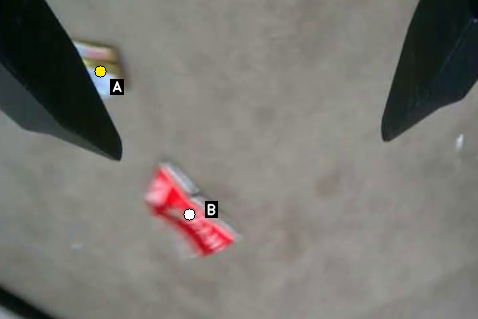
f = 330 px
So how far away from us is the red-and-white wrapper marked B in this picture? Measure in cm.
57.0
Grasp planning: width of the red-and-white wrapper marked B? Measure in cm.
7.3
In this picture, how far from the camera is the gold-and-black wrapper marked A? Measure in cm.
45.3
